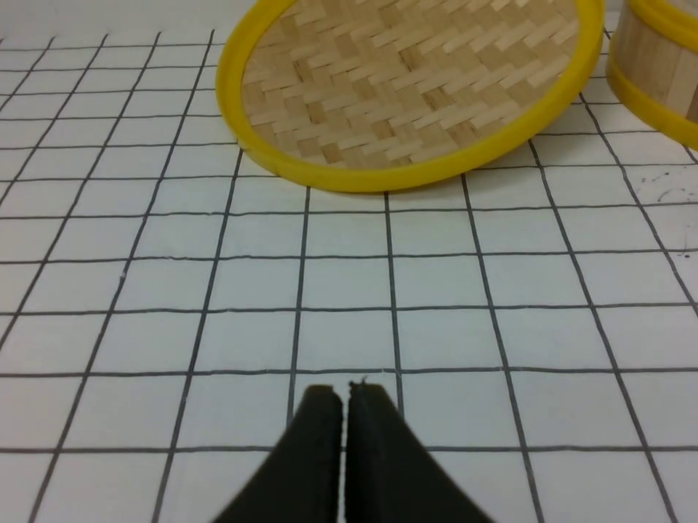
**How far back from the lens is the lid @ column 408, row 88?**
around 45.7 centimetres

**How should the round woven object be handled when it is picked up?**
It should be grasped gently by its rim, without pressing on the woven centre.

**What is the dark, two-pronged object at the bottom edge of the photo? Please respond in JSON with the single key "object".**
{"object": "robot gripper"}

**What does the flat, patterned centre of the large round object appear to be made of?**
It appears to be made of woven strips of bamboo or a similar plant material.

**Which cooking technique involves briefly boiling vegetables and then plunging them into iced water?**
Blanching

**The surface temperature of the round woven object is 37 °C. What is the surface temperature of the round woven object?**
The surface temperature of the round woven object is 37 °C.

